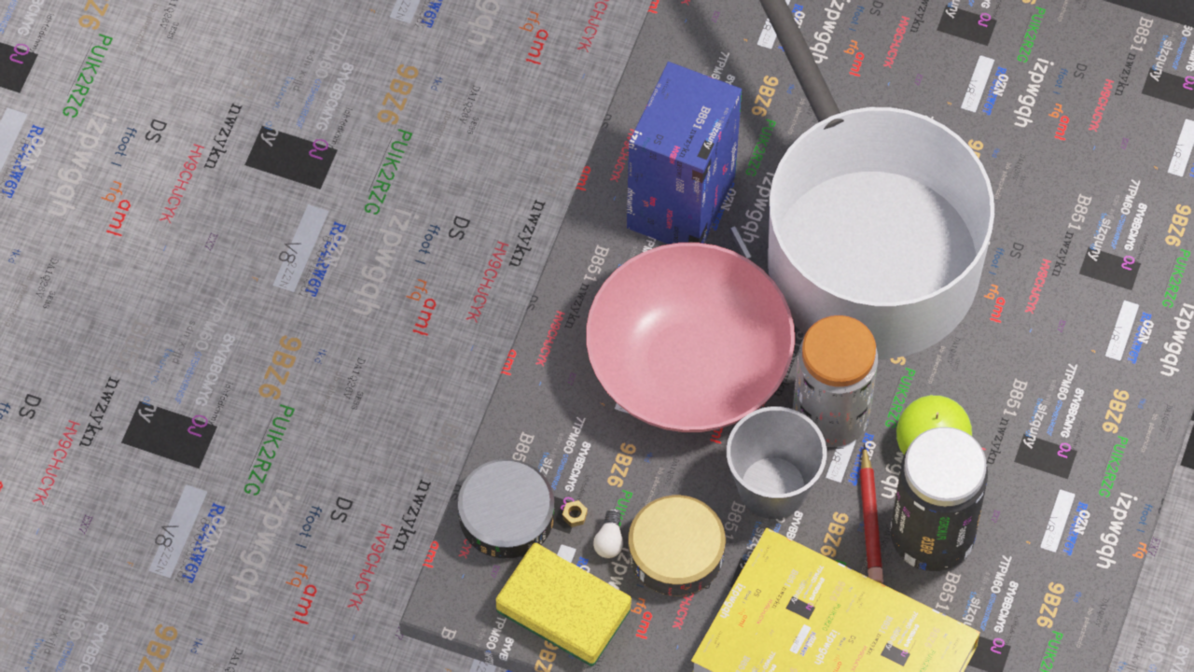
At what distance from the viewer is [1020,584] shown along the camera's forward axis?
3.90m

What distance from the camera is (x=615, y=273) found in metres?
3.97

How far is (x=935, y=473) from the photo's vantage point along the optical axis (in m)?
3.78

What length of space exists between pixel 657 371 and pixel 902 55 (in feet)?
1.32

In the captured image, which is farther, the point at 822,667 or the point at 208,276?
the point at 208,276

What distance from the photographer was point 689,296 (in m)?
4.01

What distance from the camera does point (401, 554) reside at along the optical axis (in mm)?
4775

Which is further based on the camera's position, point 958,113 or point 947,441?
point 958,113

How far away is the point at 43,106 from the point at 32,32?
0.326ft

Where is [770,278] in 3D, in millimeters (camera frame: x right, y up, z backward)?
(156, 52, -3972)

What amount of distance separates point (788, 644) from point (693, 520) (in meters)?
0.14

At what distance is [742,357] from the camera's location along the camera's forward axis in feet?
13.09

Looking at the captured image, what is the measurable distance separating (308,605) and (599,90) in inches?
27.86

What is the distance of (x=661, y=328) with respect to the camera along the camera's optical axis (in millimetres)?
4005

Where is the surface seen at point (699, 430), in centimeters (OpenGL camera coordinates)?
(9.0, -8.4, -391.1)

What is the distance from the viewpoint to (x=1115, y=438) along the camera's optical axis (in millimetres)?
3964
